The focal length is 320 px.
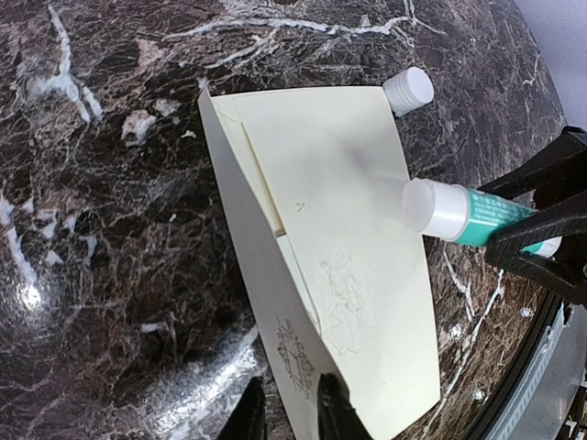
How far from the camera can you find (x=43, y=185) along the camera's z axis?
0.098m

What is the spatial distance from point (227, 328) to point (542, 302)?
0.372 meters

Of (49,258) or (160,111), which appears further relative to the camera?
(160,111)

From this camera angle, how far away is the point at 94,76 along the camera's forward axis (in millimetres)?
107

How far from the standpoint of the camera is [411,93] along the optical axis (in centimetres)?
15.8

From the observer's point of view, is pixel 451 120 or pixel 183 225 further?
pixel 451 120

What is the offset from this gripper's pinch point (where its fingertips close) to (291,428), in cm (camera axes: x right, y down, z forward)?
(0.0, 5.2, 4.5)

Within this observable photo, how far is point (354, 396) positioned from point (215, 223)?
4.71 inches

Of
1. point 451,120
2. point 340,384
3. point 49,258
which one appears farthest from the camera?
point 451,120

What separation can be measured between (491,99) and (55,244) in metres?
0.341

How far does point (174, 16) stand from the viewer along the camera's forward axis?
0.122 meters

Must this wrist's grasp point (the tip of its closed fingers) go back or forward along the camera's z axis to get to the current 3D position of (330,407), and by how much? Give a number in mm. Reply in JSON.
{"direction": "back", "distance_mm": 23}

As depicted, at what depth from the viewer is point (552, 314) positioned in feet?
0.999

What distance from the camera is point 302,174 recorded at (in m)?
0.144

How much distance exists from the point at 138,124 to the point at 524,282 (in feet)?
1.149

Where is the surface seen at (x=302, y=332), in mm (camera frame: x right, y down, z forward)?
(5, 35, 95)

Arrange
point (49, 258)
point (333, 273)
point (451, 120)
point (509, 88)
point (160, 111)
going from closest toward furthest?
point (49, 258), point (160, 111), point (333, 273), point (451, 120), point (509, 88)

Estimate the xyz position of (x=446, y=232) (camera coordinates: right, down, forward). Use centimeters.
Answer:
(6.0, 0.4, 10.8)

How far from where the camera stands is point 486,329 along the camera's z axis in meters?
0.218

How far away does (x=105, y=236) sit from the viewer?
0.109 metres

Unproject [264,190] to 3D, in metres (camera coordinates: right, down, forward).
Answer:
(-0.009, -0.013, 0.137)

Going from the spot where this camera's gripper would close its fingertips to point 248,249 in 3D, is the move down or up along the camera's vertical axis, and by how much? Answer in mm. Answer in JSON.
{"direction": "up", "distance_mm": 43}

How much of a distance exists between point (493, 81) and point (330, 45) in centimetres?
20.8

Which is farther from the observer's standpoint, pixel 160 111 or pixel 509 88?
pixel 509 88

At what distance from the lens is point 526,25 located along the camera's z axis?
350 millimetres

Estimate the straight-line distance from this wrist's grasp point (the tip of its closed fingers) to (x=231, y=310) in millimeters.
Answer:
48

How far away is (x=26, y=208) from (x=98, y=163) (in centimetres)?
3.6
